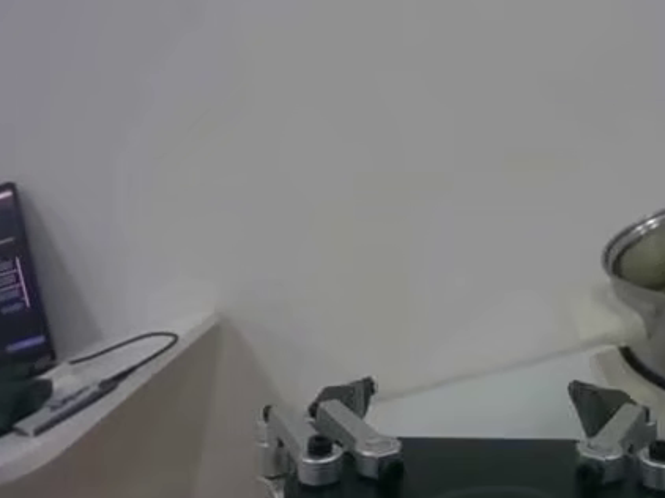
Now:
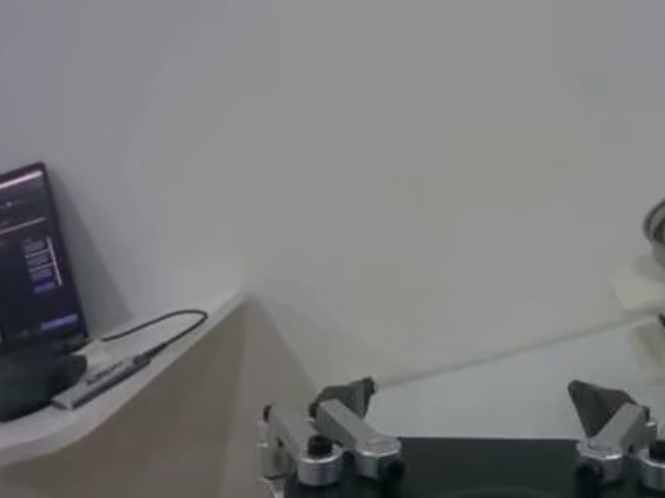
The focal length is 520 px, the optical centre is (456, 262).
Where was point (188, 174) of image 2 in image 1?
[162, 195]
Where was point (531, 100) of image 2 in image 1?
[502, 128]
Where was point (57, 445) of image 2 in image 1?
[18, 474]
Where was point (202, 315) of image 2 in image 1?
[173, 338]
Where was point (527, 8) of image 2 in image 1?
[498, 41]
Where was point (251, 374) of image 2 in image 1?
[223, 395]
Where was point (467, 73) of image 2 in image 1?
[440, 102]
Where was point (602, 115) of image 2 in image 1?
[571, 144]
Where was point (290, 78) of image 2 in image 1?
[266, 103]
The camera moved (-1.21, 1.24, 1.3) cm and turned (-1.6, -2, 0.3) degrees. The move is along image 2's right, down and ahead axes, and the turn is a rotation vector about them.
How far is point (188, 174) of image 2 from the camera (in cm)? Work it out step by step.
Match in image 1: (162, 195)
Lens distortion: small
Without the rotation = (162, 195) rotated by (1.6, 2, -0.3) degrees = (184, 183)
Shift in y = 183 − 174 = 9 px, too small to triangulate
Estimated depth ≈ 70.7 cm
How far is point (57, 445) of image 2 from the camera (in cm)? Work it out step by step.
Match in image 1: (18, 474)
Lens distortion: small
Without the rotation = (18, 474) rotated by (1.6, 2, -0.3) degrees = (54, 454)
Shift in y = 454 − 445 = 9 px, too small to triangulate
Estimated depth ≈ 42.3 cm
